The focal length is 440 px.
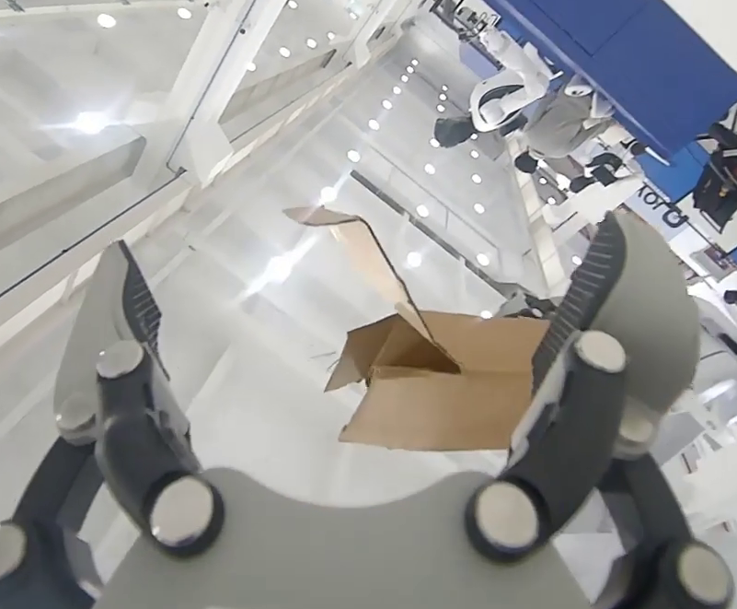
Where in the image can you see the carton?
(445,387)

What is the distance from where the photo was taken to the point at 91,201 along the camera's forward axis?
393.7 cm

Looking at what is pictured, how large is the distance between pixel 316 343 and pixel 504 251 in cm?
359.4

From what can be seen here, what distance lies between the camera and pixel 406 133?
22.688 ft

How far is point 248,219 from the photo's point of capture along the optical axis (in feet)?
15.823

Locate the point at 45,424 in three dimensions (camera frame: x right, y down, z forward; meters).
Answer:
(-2.203, 0.850, 2.981)

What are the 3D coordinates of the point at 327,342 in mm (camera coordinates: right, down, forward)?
(-365, 343, 4482)

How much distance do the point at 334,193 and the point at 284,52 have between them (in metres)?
2.603

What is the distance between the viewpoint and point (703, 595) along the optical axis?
6.5cm

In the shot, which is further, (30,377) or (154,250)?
(154,250)

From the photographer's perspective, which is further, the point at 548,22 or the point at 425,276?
the point at 425,276

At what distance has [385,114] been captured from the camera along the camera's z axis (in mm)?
6920

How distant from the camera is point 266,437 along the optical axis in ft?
12.300

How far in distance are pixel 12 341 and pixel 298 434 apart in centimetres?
233.8

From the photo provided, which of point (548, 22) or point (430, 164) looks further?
point (430, 164)

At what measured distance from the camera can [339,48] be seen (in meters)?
6.662

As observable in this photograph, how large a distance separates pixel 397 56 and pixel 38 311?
21.643 feet

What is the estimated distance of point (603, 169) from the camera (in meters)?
4.082
